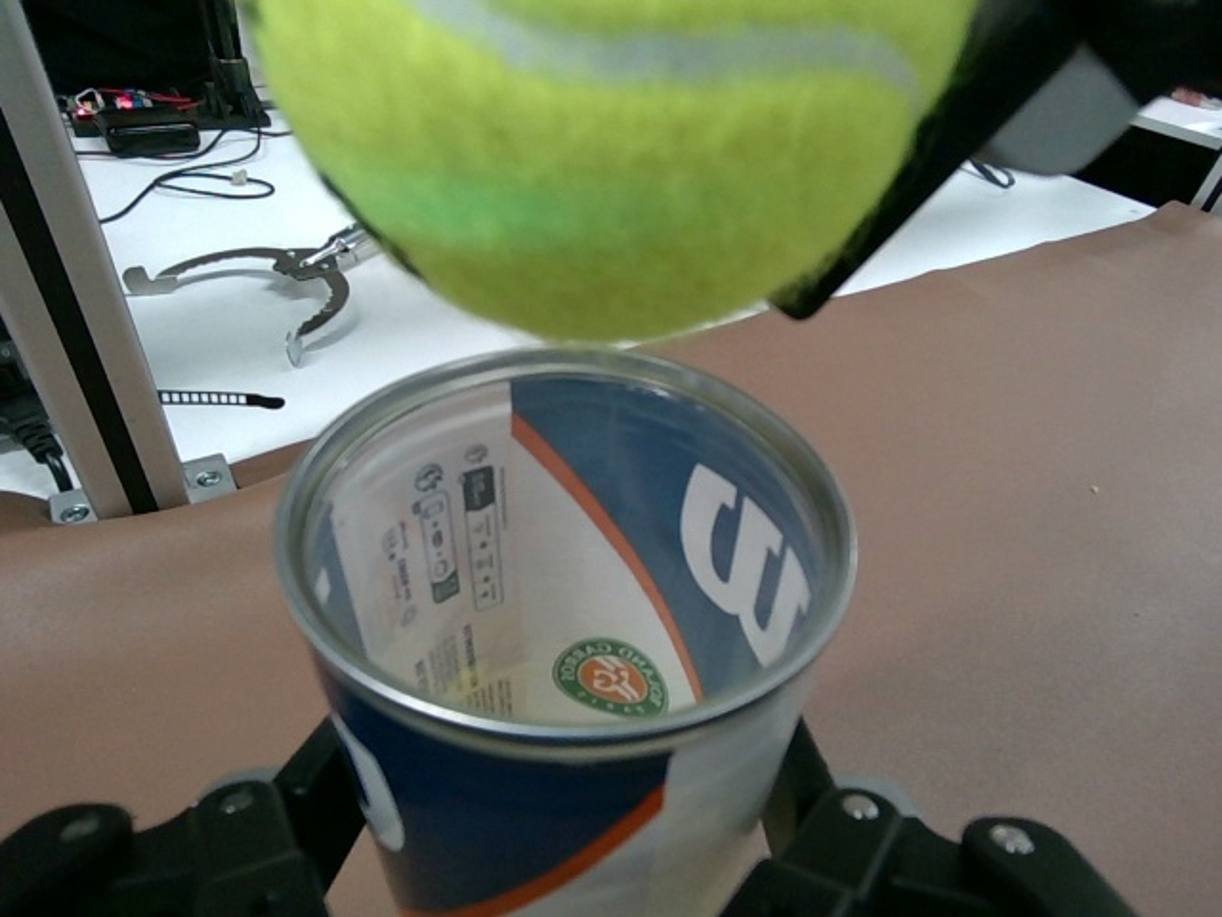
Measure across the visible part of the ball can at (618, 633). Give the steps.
True span ≈ 7.1 cm
Edges: (304, 633), (831, 633)
Span in pixels = 831 - 304 = 527 px
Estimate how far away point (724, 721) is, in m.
0.094
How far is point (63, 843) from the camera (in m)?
0.096
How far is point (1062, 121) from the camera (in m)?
0.134
